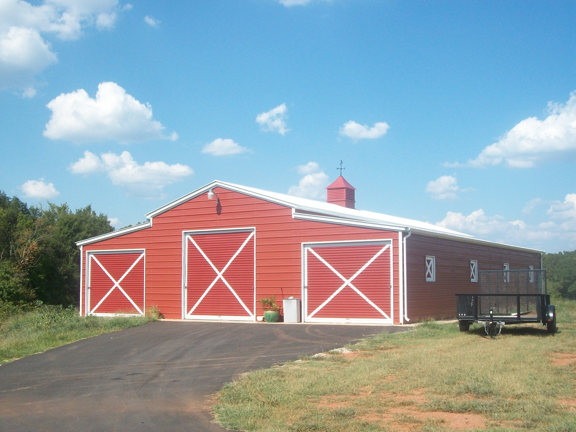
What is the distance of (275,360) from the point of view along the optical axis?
10.8 m

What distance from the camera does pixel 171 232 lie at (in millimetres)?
20891

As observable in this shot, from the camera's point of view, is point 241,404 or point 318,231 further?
point 318,231

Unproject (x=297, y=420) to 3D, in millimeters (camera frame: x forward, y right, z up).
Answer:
(6379, 105, -2382)

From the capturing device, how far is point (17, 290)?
99.4 ft

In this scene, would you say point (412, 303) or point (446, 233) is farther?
point (446, 233)

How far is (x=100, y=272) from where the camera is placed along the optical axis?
22547 millimetres

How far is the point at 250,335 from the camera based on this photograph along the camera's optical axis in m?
14.5

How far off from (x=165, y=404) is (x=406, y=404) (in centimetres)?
330

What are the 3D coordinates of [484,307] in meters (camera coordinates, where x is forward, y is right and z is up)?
(13.33, 4.76, -2.23)

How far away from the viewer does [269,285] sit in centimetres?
1870

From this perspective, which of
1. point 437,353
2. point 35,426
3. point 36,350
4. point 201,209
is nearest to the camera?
point 35,426

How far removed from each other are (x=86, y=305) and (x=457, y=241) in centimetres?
1520

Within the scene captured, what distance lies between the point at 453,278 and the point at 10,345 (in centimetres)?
1449

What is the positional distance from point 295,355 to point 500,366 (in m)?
3.98

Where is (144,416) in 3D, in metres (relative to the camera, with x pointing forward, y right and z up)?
(7.00, -1.83, -2.55)

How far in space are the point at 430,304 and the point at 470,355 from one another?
8.19 metres

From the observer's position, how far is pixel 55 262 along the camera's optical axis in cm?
4234

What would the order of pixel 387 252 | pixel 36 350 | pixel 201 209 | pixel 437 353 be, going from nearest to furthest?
pixel 437 353
pixel 36 350
pixel 387 252
pixel 201 209

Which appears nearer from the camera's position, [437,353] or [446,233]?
[437,353]

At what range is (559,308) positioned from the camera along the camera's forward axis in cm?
2383

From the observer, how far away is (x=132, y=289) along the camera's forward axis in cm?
2167

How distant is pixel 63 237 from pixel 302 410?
44.1 meters
